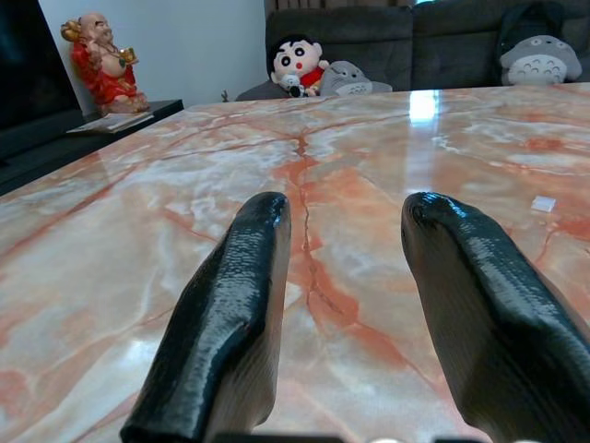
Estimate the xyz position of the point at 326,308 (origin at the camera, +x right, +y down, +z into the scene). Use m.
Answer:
(0.020, 0.057, 0.224)

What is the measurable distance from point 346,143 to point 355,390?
36.6cm

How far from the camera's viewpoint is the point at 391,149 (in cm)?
45.3

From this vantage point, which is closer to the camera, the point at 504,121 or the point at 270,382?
the point at 270,382

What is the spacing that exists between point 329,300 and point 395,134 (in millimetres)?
340

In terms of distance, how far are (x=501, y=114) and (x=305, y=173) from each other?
0.324 metres

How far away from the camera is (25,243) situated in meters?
0.342

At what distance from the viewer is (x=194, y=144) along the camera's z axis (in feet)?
1.877

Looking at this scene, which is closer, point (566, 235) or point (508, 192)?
point (566, 235)

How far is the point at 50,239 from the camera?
1.126 feet

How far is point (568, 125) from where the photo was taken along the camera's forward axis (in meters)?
0.459

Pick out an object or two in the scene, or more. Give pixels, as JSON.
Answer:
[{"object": "sofa", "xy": [405, 46]}]

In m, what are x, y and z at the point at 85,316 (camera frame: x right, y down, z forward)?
(-0.136, 0.067, 0.241)

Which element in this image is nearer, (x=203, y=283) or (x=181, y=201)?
(x=203, y=283)

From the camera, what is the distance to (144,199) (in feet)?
1.308

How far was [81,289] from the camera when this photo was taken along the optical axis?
268mm

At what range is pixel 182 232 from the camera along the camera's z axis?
326mm

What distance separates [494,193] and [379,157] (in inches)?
5.56
